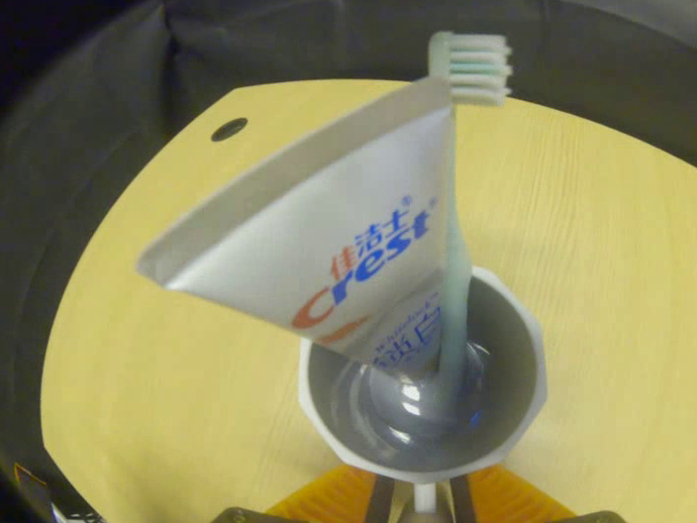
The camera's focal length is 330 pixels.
In the comparison between the toothpaste at pixel 317,250 and the spot at pixel 231,362, the closer to the camera is the toothpaste at pixel 317,250.
The spot at pixel 217,115 is farther from the camera than the spot at pixel 547,226 by 0.23 m.
The camera sees the spot at pixel 579,301 at a depth of 0.18 m.
The z-distance from the camera to the spot at pixel 539,475 is 0.13 m.
From the viewpoint of this photo, the spot at pixel 178,168 is 0.39 m away.
The distance between the lens and the spot at pixel 556,287 is 0.19 m.
